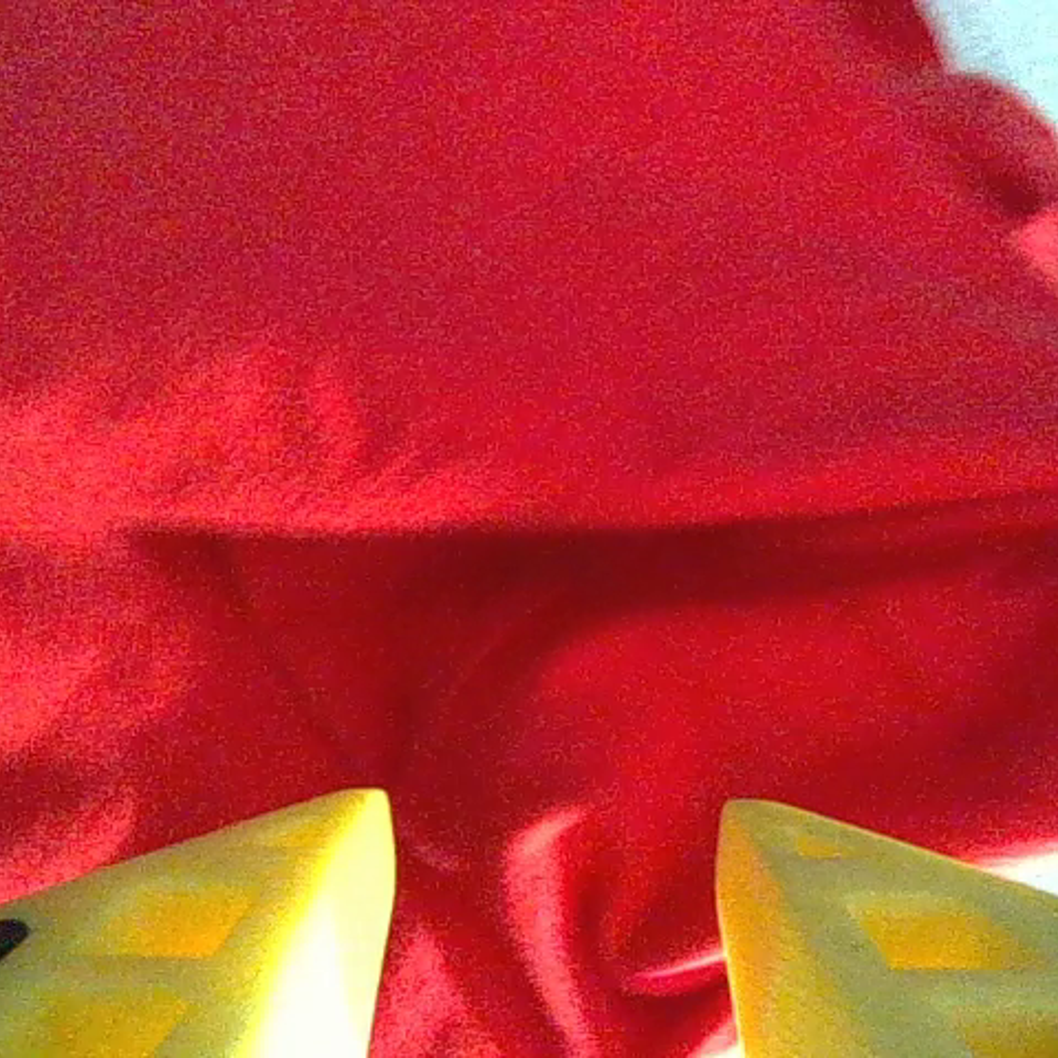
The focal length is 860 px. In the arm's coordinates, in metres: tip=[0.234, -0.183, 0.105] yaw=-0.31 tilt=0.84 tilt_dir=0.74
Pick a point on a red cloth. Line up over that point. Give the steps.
Red cloth: at (565, 424)
Spot straight below the gripper: (404, 807)
Error right in the image ≈ 0.008 m
Error up in the image ≈ 0.053 m
Image right, in the arm's axes = (cos(yaw), sin(yaw)) = (cos(-0.31), sin(-0.31)) = (0.952, -0.305)
Image up, in the arm's axes = (-sin(yaw), cos(yaw)) = (0.305, 0.952)
Move = error right · image right + error up · image up = 0.008 · (0.952, -0.305) + 0.053 · (0.305, 0.952) = (0.024, 0.048) m
Goal = tip + move = (0.234, -0.183) + (0.024, 0.048) = (0.258, -0.135) m
Length of the move = √(0.024² + 0.048²) = 0.054 m
Already lined up (within 0.02 m)? 0.054 ≥ 0.02, so no
